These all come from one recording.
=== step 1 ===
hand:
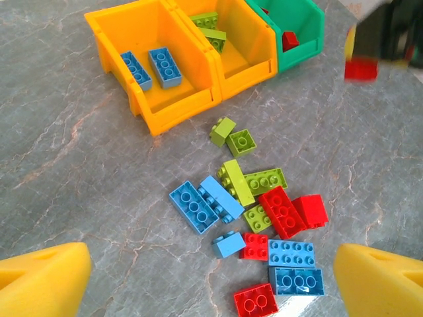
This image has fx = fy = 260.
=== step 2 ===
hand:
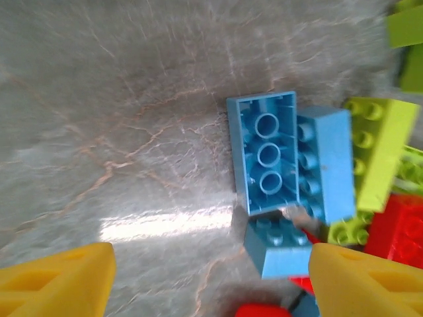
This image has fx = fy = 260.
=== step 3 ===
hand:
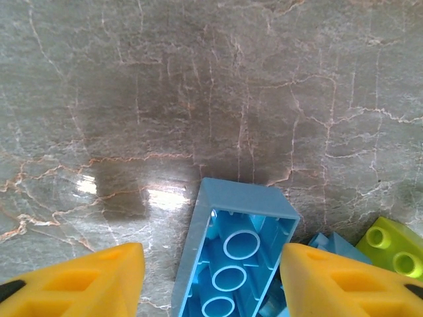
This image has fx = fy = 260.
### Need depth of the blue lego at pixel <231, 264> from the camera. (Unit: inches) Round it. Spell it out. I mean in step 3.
Four inches.

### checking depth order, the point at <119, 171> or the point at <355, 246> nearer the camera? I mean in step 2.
The point at <119, 171>.

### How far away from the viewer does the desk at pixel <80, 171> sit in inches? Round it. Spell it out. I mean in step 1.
Thirteen inches.

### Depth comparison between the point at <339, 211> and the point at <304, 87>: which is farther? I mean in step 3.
The point at <339, 211>.

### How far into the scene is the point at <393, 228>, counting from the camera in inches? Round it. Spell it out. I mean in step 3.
Four inches.

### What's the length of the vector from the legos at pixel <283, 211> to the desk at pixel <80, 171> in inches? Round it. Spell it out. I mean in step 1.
Eleven inches.

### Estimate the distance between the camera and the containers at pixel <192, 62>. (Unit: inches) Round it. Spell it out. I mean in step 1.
Fifteen inches.

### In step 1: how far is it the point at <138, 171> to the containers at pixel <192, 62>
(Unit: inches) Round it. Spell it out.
Seven inches.

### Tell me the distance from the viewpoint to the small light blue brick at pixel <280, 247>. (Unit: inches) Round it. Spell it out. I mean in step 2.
Six inches.

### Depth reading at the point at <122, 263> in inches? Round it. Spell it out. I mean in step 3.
Three inches.

